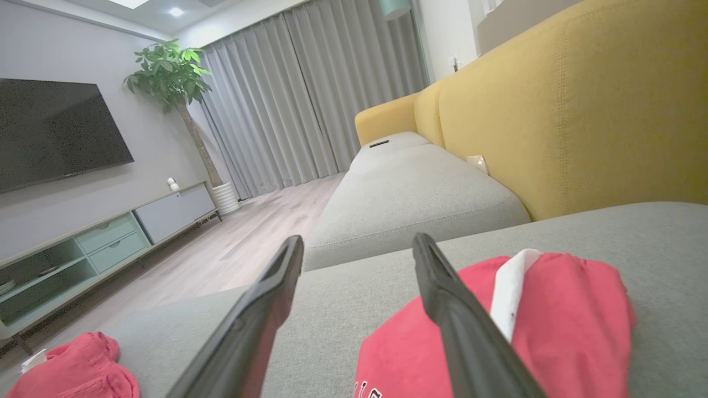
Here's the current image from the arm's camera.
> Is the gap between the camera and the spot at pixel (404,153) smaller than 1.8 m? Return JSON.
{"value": true}
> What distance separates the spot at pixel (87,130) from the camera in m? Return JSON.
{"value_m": 2.15}
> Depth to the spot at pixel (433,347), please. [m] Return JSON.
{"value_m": 0.19}
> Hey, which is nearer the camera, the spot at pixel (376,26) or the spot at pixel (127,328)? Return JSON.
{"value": "spot at pixel (127,328)"}
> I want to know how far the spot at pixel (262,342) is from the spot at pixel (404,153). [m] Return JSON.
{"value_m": 1.40}
